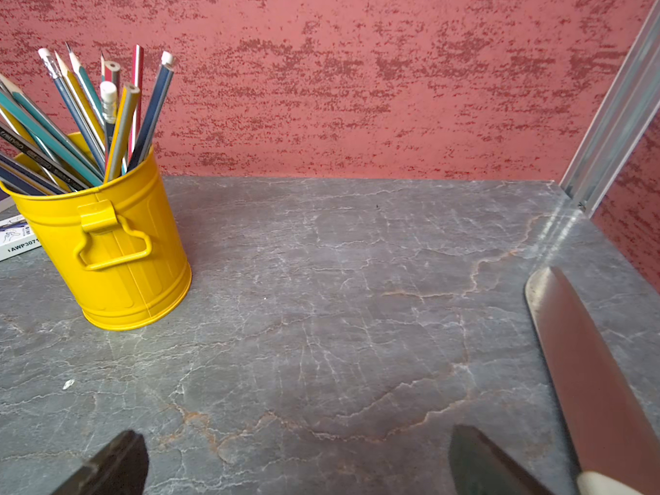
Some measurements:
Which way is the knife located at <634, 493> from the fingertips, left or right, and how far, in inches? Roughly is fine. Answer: right by 7 in
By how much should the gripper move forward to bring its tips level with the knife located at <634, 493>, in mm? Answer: roughly 38 mm
